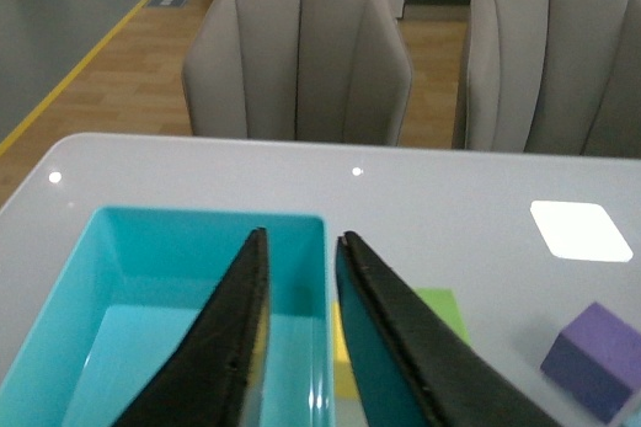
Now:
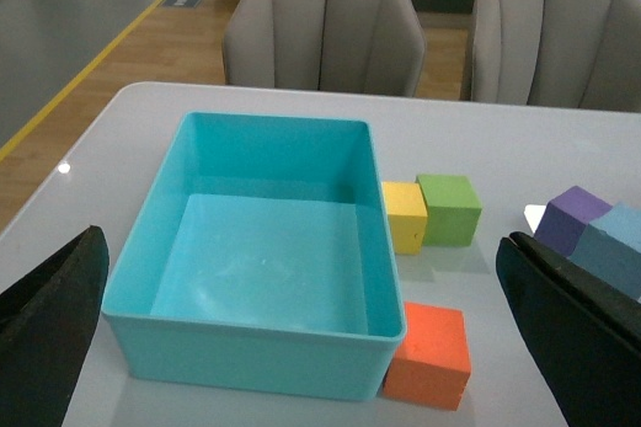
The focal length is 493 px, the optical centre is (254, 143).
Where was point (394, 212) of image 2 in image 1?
hidden
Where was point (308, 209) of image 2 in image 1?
hidden
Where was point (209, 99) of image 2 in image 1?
[157, 151]
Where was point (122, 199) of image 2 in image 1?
[27, 311]
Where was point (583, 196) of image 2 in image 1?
[612, 325]
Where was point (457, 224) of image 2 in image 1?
hidden
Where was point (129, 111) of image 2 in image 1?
[61, 172]
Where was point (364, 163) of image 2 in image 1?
[320, 272]
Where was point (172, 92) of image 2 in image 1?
[115, 144]
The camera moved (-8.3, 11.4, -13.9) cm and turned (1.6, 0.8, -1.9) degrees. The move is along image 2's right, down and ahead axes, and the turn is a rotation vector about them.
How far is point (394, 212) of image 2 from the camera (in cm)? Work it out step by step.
Match in image 1: hidden, so can't triangulate
Depth ≈ 53.8 cm
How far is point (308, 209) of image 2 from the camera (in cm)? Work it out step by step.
Match in image 1: hidden, so can't triangulate
Depth ≈ 63.6 cm
